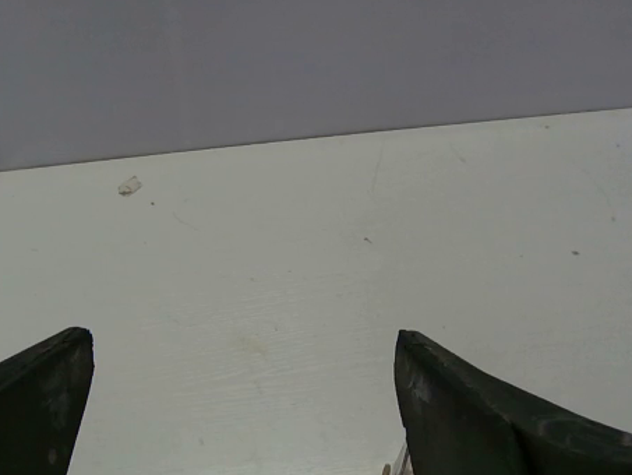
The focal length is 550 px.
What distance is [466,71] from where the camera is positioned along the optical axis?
65.5 cm

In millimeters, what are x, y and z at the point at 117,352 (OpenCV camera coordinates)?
(-173, 100, 457)

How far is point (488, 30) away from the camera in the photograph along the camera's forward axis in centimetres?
62.2

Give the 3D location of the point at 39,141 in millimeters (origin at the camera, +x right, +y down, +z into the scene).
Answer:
(-308, -107, 590)

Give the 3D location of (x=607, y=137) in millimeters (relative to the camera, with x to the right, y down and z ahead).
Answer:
(349, -118, 705)

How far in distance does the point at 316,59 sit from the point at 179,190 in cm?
20.3

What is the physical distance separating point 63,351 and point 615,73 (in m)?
0.75

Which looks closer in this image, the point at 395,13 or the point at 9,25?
the point at 9,25

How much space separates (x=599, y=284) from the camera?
1.791ft

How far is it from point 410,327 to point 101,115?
39.3 centimetres

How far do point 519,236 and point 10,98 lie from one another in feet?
1.78

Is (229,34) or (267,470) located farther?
(229,34)

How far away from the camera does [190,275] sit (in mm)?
519

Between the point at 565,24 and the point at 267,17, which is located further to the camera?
the point at 565,24

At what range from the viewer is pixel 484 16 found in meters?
0.61

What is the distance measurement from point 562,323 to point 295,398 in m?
0.26

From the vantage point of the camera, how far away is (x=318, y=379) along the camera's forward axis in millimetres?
455

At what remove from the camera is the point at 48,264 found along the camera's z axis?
517 mm

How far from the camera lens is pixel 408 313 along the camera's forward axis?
1.662 ft

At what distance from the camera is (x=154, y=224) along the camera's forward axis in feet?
1.85

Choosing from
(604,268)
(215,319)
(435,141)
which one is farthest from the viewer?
(435,141)

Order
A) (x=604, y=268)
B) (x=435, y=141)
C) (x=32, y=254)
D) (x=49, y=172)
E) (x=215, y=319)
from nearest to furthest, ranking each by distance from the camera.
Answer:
(x=215, y=319)
(x=32, y=254)
(x=604, y=268)
(x=49, y=172)
(x=435, y=141)

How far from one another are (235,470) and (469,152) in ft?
1.49
